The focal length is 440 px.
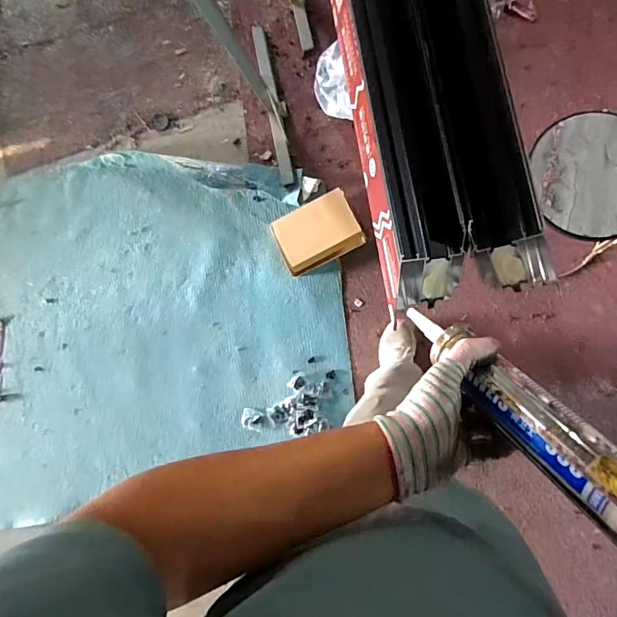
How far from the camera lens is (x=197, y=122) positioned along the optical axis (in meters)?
1.669

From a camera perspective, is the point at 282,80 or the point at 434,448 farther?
the point at 282,80

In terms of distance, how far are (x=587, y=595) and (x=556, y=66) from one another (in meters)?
1.658

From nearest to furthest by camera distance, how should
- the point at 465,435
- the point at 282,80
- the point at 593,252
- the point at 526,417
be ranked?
the point at 526,417
the point at 465,435
the point at 593,252
the point at 282,80

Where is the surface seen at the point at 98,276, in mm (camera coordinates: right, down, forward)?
(-752, -123, 1731)

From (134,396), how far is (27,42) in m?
1.493

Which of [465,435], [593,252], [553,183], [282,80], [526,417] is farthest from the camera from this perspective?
[282,80]

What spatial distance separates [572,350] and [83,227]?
1793mm

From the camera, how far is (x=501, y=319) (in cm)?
134.6

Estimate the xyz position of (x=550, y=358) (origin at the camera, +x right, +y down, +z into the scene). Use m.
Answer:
(0.758, 0.155, 1.305)

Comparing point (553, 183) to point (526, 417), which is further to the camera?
point (553, 183)

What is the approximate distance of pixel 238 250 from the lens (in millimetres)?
1594

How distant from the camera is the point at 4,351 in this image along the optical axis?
178.4 cm

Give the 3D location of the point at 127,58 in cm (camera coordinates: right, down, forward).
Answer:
(-68.0, -96.2, 175.5)

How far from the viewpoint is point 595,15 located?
1439 millimetres

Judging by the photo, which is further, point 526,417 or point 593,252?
point 593,252

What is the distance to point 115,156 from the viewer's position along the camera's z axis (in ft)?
5.667

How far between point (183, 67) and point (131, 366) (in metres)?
1.118

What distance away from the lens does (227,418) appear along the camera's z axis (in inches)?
61.87

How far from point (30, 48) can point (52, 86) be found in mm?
291

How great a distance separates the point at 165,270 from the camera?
1678 mm

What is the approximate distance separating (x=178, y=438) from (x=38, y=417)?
536 millimetres

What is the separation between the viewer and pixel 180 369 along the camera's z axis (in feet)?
5.380
